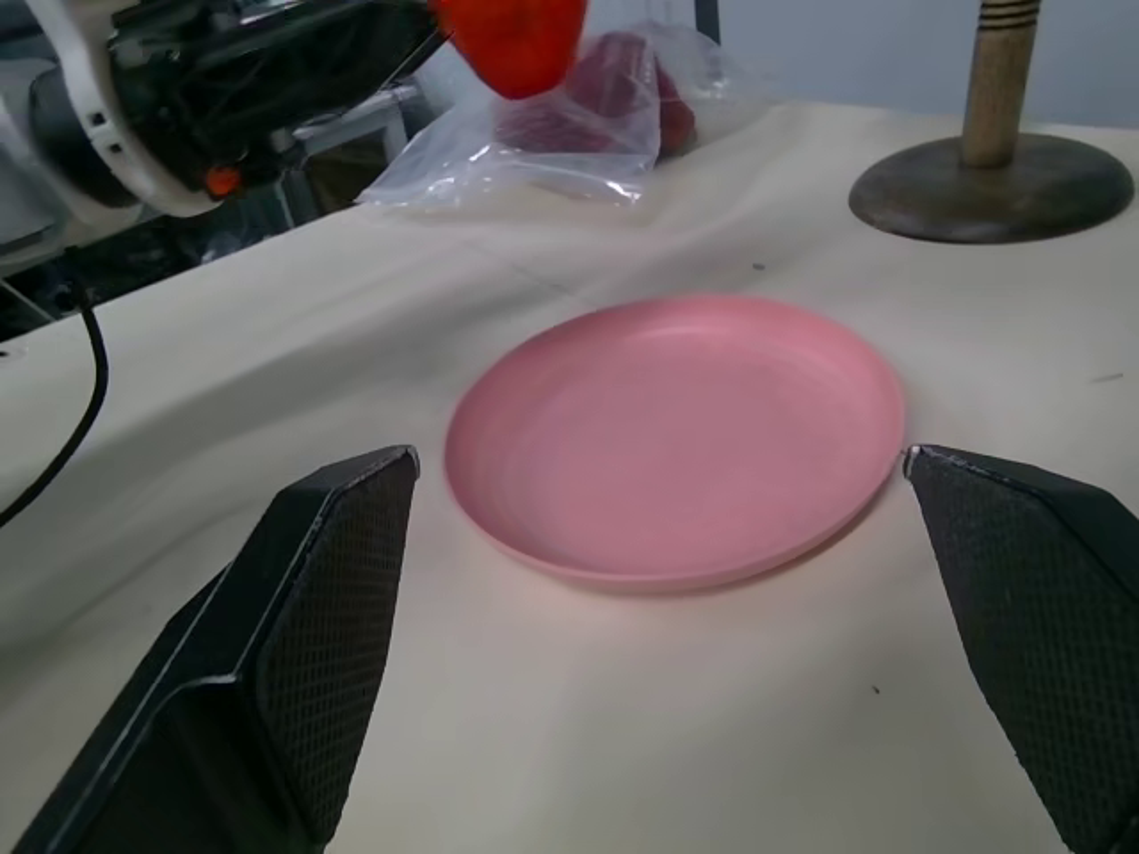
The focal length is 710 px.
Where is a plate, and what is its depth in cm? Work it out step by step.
Position in the image: (675, 436)
Endpoints: (445, 466), (903, 421)
Size in the image = √((903 - 445)² + (466 - 421)²) = 460 px
Real size ≈ 18.9 cm
Distance from the camera = focal length × real size / size in the image = 710 × 18.9 / 460 = 29.2 cm
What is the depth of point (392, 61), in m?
0.23
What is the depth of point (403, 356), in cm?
44.1
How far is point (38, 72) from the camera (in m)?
0.23
